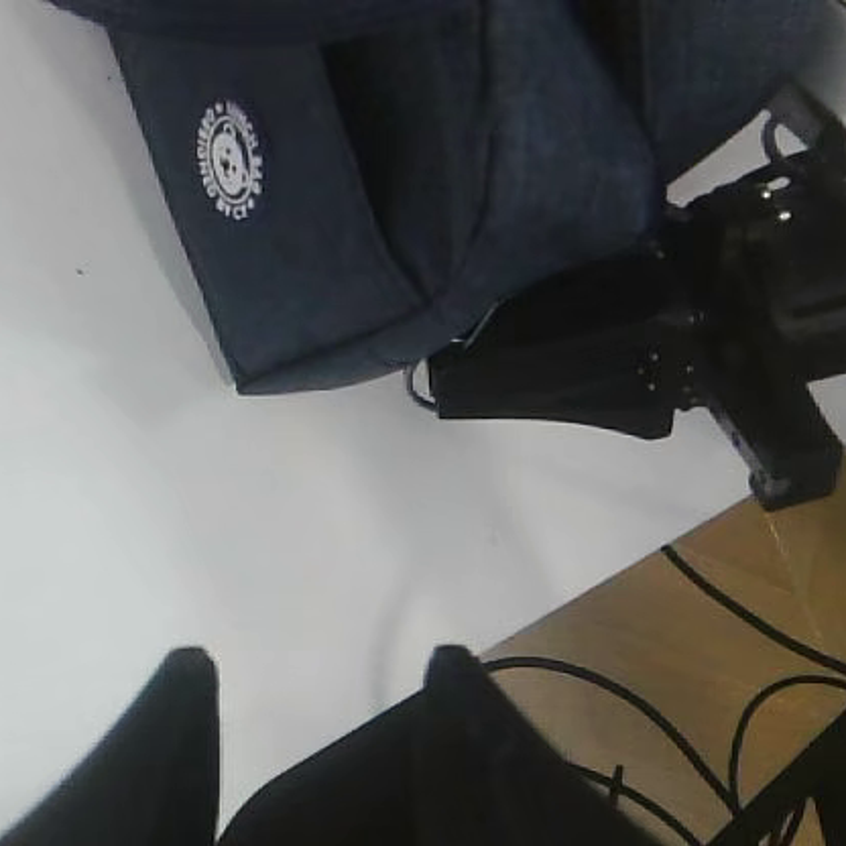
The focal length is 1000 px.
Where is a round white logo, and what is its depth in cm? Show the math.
Position in the image: (232, 161)
Edges: (229, 100), (229, 218)
Size in pixels = 218 - 100 = 118 px
True size ≈ 3.5 cm
Distance = focal length * true size / size in pixels = 1000 * 3.5 / 118 = 29.7 cm
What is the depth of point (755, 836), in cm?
50.0
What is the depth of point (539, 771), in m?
0.088
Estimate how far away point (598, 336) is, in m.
0.277
